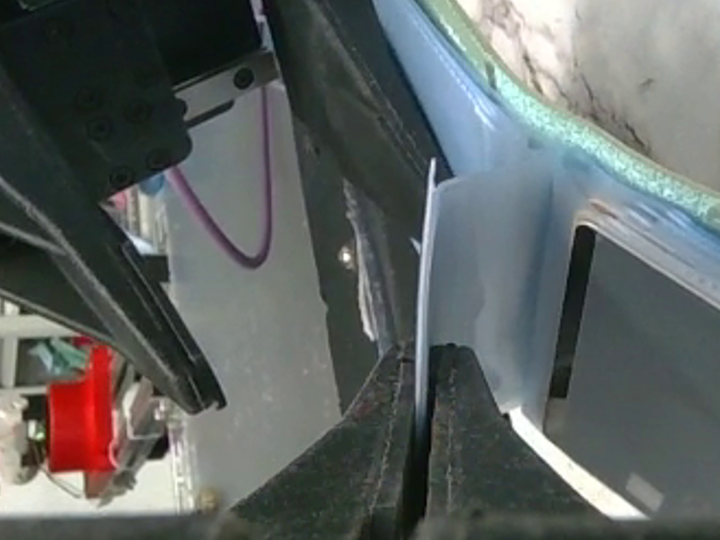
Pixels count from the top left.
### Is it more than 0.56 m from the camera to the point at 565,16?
no

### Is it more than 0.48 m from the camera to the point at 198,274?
yes

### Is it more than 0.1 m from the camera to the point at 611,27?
yes

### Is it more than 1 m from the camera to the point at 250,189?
no

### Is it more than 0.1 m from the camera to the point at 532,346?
yes

